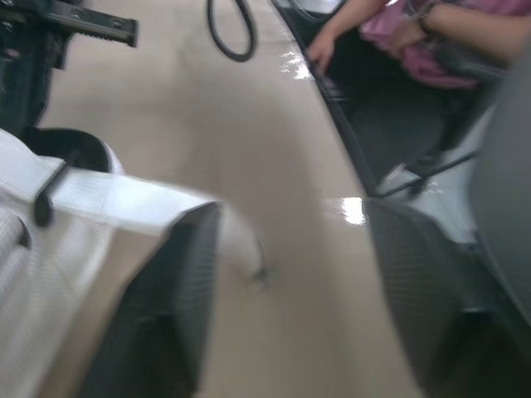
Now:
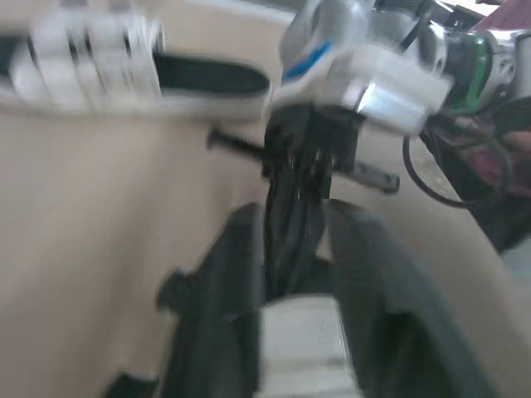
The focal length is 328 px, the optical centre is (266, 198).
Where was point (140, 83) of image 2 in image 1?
out of view
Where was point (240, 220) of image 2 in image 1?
on the gripper
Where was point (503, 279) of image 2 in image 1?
[318, 139]
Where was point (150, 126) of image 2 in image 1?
out of view
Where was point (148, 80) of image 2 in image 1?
out of view
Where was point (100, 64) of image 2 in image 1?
out of view
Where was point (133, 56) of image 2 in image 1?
out of view
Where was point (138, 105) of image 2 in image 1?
out of view
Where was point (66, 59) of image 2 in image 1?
out of view
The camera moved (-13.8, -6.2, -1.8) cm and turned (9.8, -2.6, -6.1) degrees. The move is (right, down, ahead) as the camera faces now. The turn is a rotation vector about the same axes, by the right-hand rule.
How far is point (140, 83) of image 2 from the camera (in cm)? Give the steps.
In image 1: out of view, so can't triangulate
Estimated depth ~ 25.7 cm
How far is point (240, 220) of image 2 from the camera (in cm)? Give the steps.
In image 1: it moves with the camera, so can't triangulate
Estimated depth ~ 8.5 cm
